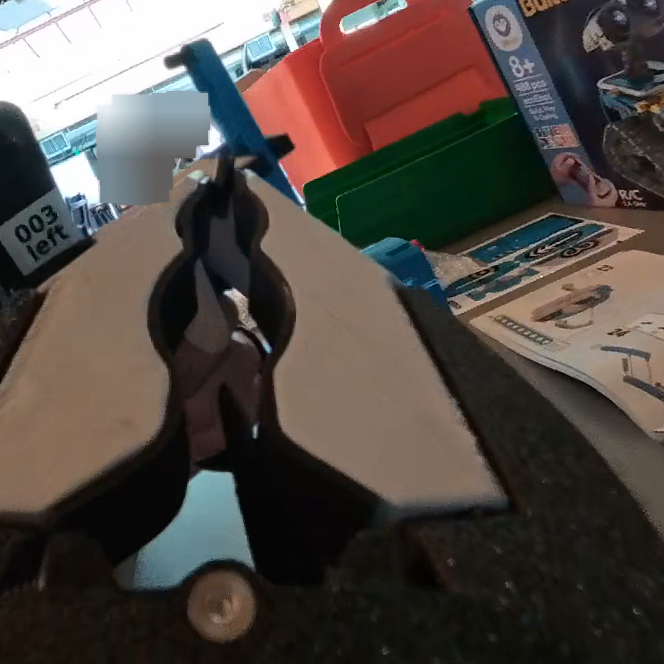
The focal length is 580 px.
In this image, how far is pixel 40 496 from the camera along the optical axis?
64mm

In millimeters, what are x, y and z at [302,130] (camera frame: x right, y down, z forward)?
(-53, -321, 881)

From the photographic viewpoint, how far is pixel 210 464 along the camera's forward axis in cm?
26.7

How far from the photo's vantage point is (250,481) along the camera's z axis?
263 mm

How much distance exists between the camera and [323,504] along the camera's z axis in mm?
74

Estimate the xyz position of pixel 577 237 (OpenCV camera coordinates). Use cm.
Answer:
(20.5, -8.9, 54.6)

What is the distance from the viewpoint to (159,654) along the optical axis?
0.05 meters

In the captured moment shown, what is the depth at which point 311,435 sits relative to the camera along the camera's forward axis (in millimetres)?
75

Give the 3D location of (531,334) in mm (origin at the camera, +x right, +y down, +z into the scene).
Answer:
(124, -4, 419)

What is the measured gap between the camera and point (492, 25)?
53.8 cm

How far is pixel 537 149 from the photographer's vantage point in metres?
0.61

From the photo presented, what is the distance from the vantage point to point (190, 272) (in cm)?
10.1
